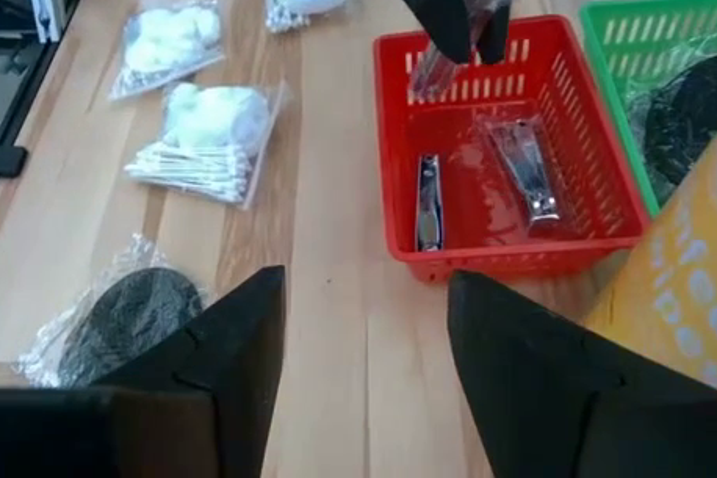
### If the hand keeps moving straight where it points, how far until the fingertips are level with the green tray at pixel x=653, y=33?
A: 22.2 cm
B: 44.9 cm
A

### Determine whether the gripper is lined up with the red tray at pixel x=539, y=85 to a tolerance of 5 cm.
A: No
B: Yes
A

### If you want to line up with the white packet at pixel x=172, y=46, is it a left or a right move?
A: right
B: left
B

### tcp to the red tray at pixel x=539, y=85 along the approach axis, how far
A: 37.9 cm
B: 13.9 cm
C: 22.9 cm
C

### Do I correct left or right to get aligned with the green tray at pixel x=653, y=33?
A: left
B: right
B

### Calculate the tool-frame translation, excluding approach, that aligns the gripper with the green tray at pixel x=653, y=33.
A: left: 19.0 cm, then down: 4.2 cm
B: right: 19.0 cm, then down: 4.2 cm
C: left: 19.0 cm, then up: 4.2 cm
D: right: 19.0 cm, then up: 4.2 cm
D

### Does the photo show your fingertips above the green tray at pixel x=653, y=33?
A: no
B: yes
A

